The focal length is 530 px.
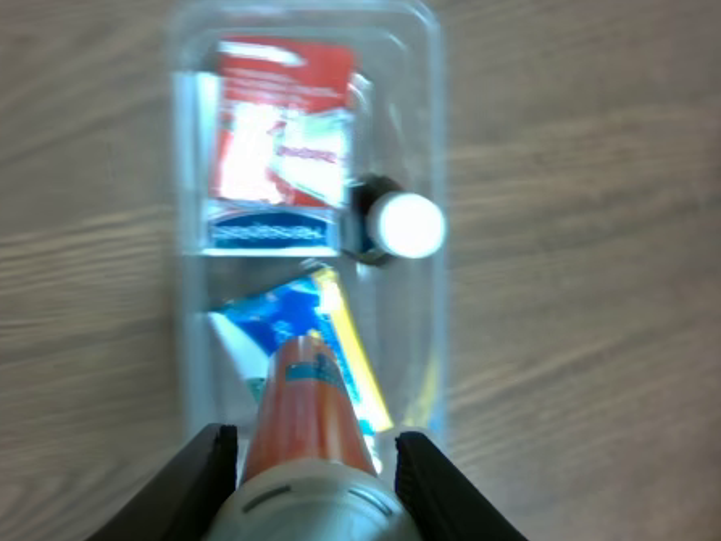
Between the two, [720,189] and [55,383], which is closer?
[55,383]

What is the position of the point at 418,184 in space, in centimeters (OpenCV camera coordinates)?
(3.9, -5.9, 36.9)

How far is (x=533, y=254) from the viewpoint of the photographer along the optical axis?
15.43 inches

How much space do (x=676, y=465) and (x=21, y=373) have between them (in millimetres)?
494

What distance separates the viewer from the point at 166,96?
328 millimetres

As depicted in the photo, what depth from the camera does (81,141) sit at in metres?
0.320

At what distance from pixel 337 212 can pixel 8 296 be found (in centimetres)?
22.2

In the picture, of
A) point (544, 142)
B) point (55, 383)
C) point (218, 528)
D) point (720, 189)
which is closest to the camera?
point (218, 528)

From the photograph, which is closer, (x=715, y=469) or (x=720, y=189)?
(x=720, y=189)

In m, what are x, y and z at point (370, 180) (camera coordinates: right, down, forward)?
(0.005, -0.051, 0.296)

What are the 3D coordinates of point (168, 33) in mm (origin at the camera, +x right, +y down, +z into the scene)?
(-123, -152, 324)

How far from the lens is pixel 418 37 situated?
0.357m

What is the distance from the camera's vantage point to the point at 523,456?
1.342ft

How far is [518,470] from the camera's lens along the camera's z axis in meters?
0.410

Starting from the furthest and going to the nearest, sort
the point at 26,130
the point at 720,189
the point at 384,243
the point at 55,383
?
the point at 720,189, the point at 55,383, the point at 26,130, the point at 384,243

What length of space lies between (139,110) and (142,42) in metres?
0.043

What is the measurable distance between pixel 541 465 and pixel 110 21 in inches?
17.19

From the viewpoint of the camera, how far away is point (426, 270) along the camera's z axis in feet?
1.238

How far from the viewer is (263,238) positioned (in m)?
0.309

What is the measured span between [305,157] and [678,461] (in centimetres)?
38.5

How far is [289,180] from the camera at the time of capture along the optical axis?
276 mm

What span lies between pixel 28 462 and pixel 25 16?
11.45 inches

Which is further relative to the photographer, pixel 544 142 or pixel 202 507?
pixel 544 142
